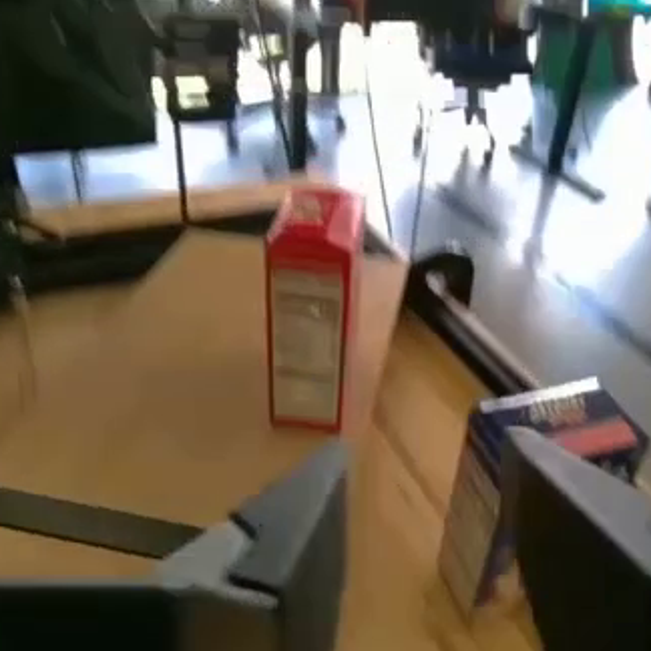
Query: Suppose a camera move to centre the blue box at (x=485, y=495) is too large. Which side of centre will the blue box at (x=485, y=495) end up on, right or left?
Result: left
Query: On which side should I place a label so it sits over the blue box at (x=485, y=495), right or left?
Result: right
